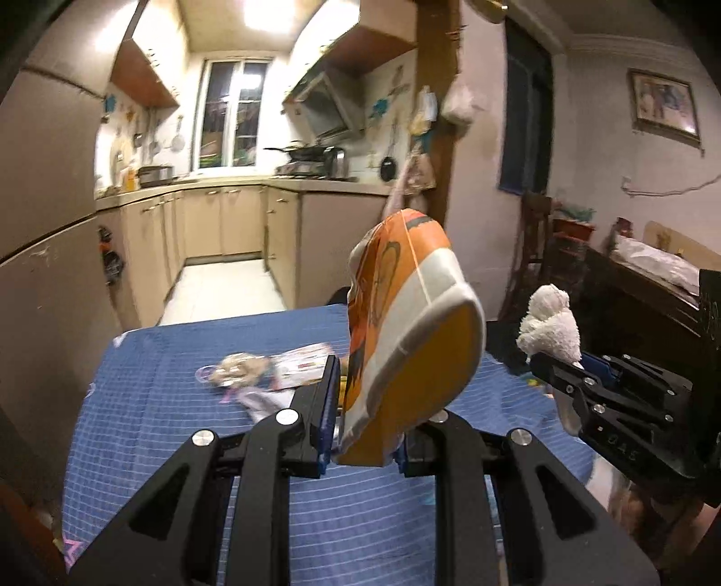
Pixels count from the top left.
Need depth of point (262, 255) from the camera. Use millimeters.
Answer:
About 2604 millimeters.
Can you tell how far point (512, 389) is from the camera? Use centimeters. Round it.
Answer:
Approximately 50 centimeters.
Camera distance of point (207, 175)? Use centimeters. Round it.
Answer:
I'd say 239 centimeters.
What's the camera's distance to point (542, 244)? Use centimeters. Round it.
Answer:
157 centimeters.
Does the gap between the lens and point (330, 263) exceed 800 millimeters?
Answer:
yes
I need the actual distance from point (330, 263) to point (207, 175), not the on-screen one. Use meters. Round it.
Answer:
Approximately 2.15 meters.
